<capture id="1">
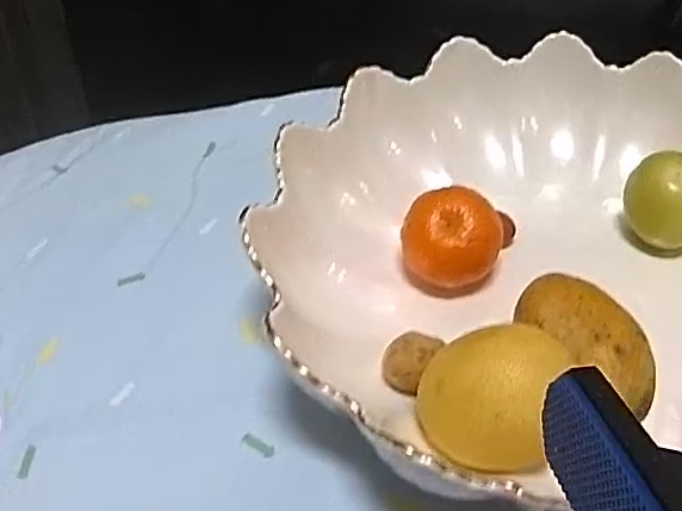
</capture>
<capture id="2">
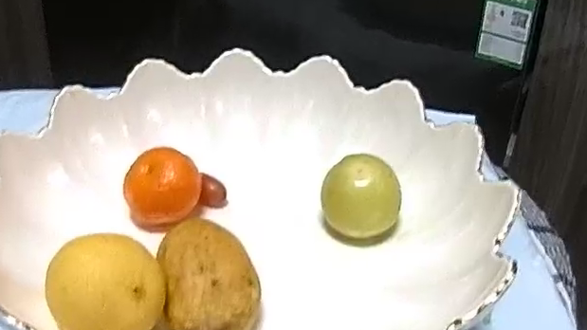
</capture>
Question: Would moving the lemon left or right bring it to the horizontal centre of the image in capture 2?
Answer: Right.

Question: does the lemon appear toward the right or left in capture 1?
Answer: Right.

